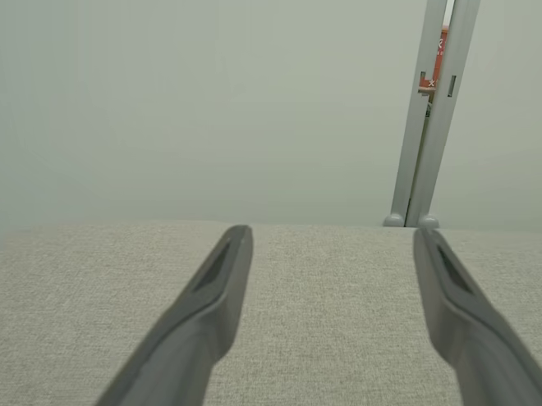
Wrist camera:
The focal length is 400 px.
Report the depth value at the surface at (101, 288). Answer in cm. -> 33.6
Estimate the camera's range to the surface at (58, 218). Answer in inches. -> 31.0
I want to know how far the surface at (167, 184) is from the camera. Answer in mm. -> 750
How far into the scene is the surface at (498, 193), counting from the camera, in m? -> 0.720
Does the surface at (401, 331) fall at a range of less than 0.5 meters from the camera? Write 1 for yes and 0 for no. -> 1
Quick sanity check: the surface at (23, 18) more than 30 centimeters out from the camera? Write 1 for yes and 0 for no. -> 1
